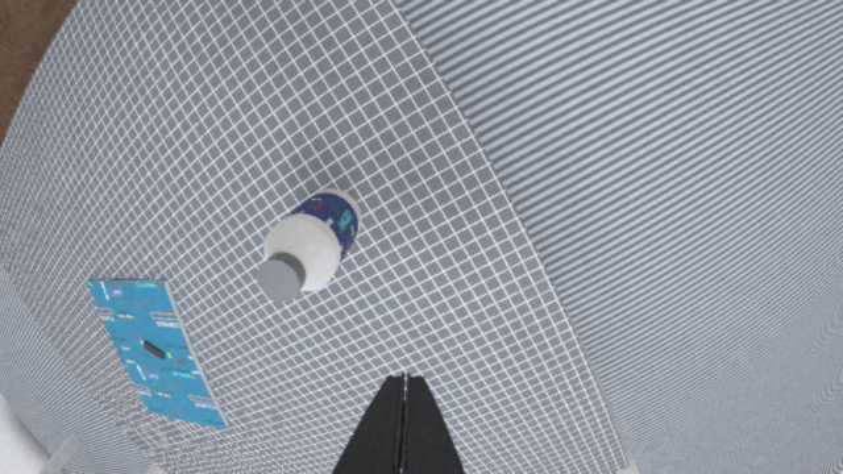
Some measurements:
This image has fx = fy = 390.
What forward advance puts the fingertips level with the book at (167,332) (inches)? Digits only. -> 9.8
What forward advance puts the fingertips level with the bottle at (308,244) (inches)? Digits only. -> 5.5
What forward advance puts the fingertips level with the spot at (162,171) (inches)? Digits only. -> 9.8
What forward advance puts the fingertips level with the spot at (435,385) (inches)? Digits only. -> 9.6
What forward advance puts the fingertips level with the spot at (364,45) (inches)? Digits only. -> 9.2
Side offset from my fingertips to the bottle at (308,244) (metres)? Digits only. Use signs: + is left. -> +0.072
